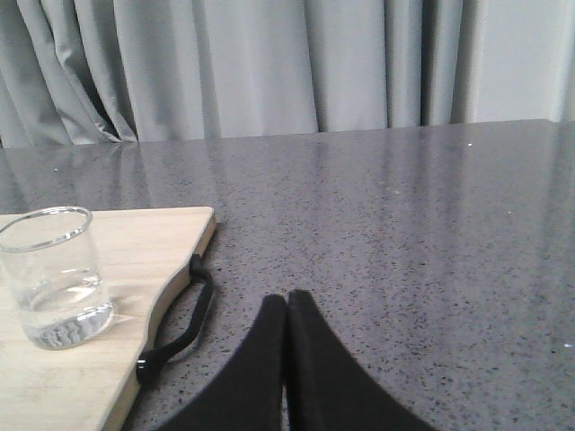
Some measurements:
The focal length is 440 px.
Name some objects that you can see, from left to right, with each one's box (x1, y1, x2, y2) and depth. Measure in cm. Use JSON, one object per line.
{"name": "clear glass cup", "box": [0, 207, 113, 349], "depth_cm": 21.7}
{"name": "wooden tray", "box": [0, 207, 216, 431], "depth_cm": 31.9}
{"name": "gray curtain", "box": [0, 0, 575, 147], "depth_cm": 66.2}

